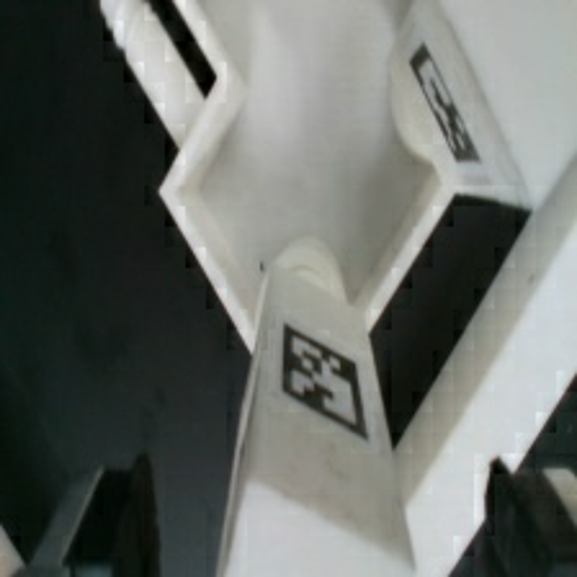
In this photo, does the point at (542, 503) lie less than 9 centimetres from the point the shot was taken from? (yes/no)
Yes
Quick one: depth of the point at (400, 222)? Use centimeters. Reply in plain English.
Along the camera's viewing axis, the point at (400, 222) is 15.8 centimetres out.
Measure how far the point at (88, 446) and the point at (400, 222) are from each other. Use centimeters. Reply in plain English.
distance from the point at (88, 446) to the point at (400, 222) is roughly 14.4 centimetres
